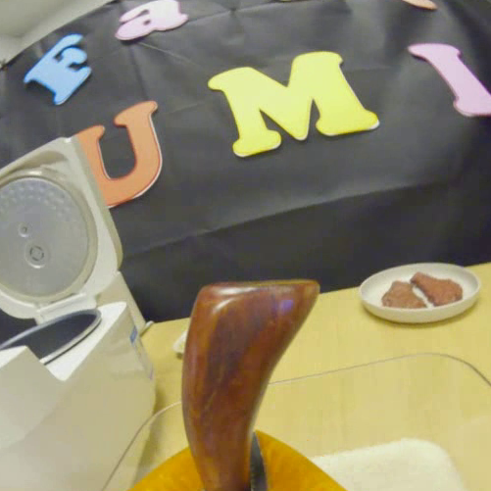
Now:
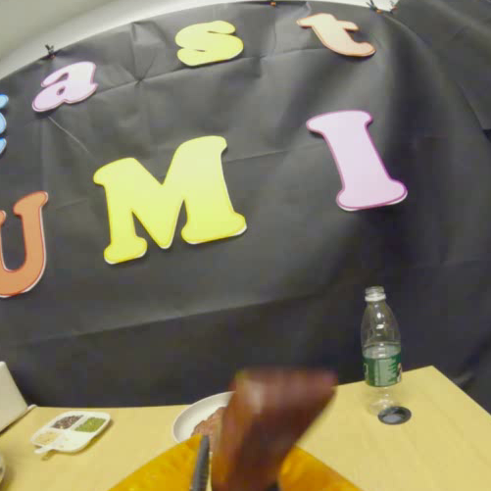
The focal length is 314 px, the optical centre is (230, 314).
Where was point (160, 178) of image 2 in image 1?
[283, 82]
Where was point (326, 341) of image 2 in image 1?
[462, 233]
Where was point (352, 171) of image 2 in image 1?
[460, 87]
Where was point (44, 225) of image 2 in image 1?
[156, 130]
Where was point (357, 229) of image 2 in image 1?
[475, 131]
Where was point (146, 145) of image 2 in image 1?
[260, 57]
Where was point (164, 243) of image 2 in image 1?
[299, 135]
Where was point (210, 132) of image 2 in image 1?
[321, 49]
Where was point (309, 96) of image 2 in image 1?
[400, 30]
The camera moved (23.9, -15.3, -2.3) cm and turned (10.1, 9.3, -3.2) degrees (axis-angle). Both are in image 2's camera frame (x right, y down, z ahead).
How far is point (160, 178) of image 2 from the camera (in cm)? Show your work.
Match in image 1: (283, 82)
Lens distortion: too large to triangulate
Estimated depth ≈ 70.5 cm
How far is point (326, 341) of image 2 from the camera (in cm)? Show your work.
Match in image 1: (462, 233)
Lens distortion: too large to triangulate
Estimated depth ≈ 71.6 cm
